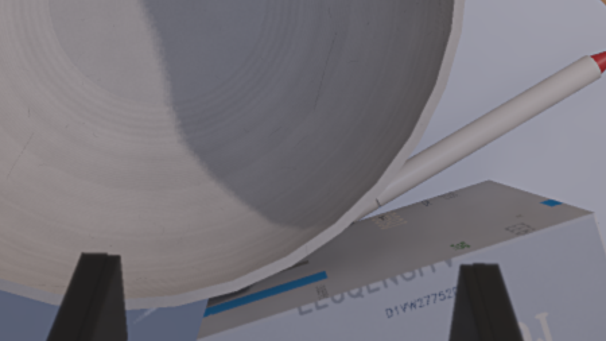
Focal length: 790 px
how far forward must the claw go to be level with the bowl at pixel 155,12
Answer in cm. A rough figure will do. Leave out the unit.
17
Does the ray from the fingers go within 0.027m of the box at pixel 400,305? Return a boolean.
false
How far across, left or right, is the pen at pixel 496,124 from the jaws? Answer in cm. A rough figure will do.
7 to the right
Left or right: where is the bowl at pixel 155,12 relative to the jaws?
left
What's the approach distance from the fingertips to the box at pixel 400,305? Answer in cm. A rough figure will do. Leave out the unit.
5
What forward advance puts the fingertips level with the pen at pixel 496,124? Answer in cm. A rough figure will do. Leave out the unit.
15
